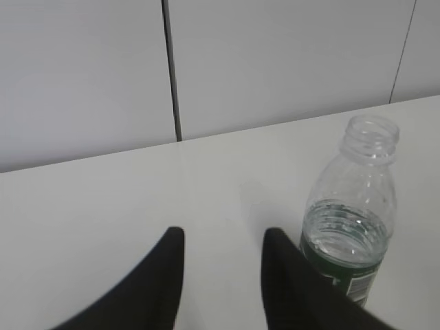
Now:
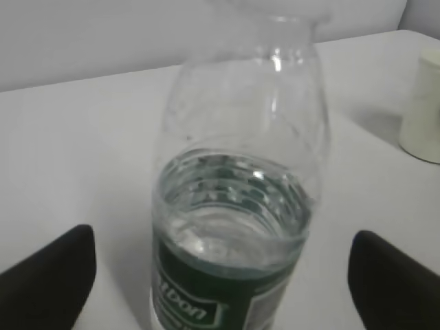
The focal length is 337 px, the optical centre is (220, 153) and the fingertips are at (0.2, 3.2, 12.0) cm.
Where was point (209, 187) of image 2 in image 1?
[331, 221]
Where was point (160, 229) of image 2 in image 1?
[306, 236]
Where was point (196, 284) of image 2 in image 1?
[323, 266]
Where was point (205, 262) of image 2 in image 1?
[329, 256]
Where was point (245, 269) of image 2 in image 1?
[350, 263]
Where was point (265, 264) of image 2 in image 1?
[360, 262]
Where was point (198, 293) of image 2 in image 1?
[324, 271]
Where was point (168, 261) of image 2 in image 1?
[309, 252]
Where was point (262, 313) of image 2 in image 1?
[358, 289]
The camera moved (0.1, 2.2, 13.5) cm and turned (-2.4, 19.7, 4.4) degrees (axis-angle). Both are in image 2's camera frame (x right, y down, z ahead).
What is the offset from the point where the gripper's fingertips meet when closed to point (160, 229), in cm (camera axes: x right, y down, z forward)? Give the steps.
Match in image 1: (306, 236)
Lens distortion: small
Without the rotation = (306, 236) rotated by (2.4, -19.7, -4.4) degrees = (193, 217)
Shift in x = 193 - 160 = 33 px
Pixels from centre = 193 - 220 = -27 px
Depth = (focal length · move right - pixels from centre · move ahead) / shift = (337 · 0.1 - (-27) · 13.5) / 33 = (33.7 - (-364.5)) / 33 = 398.2 / 33 = 12.1 cm
Right of the camera = (x - centre x) · depth / focal length = (160 - 220) · 12.1 / 337 = -2.2 cm
Down from the camera = (y - centre y) · depth / focal length = (229 - 153) · 12.1 / 337 = 2.7 cm
From the fingertips = (right, down, depth) - fingertips = (-2.2, 2.7, 12.1) - (0.2, 3.2, 12.0) = (-2.4, -0.5, 0.1) cm
Would the fingertips close on that exact spot? maybe
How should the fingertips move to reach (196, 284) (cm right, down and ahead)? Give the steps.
Match in image 1: (323, 266)
Lens distortion: small
Without the rotation = (323, 266) rotated by (2.4, -19.7, -4.4) degrees = (211, 242)
Shift in y = 242 - 284 = -42 px
Pixels from centre = 242 - 153 = 89 px
Depth = (focal length · move down - pixels from centre · move ahead) / shift = (337 · 2.2 - 89 · 13.5) / (-42) = (741.4 - 1201.5) / (-42) = -460.1 / (-42) = 11.0 cm
Right of the camera = (x - centre x) · depth / focal length = (196 - 220) · 11.0 / 337 = -0.8 cm
Down from the camera = (y - centre y) · depth / focal length = (284 - 153) · 11.0 / 337 = 4.3 cm
From the fingertips = (right, down, depth) - fingertips = (-0.8, 4.3, 11.0) - (0.2, 3.2, 12.0) = (-1.0, 1.1, -1.0) cm
Would the fingertips close on that exact spot? yes
